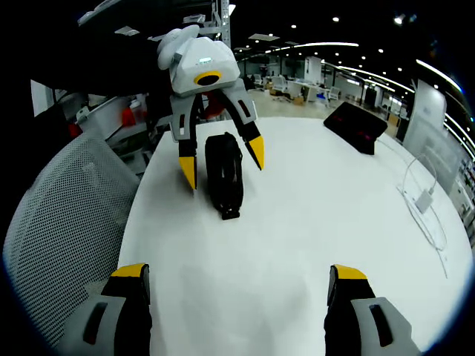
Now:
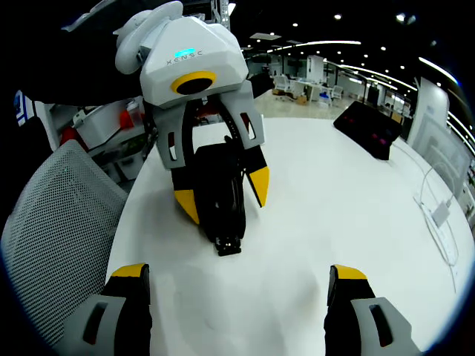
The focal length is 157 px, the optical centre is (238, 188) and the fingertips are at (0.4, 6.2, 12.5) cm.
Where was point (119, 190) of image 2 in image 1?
[132, 176]
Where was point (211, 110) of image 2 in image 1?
[213, 102]
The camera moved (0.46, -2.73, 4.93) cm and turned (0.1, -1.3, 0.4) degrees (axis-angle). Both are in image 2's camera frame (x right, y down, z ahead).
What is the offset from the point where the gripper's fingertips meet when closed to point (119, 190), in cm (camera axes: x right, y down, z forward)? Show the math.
In image 1: (132, 176)
Lens distortion: too large to triangulate
Depth ~ 23.6 cm
Right of the camera ~ -22.5 cm
Down from the camera ~ 0.3 cm
From the fingertips = (right, down, depth) - fingertips = (-22.5, 0.3, 23.6) - (0.4, 6.2, 12.5) = (-22.9, -5.9, 11.1) cm
Between the fingers? no
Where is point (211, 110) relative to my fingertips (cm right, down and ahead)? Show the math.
In image 1: (213, 102)
Lens distortion: too large to triangulate
Depth ~ 13.6 cm
Right of the camera ~ -2.7 cm
Down from the camera ~ -7.5 cm
From the fingertips = (right, down, depth) - fingertips = (-2.7, -7.5, 13.6) - (0.4, 6.2, 12.5) = (-3.1, -13.7, 1.1) cm
Between the fingers? no
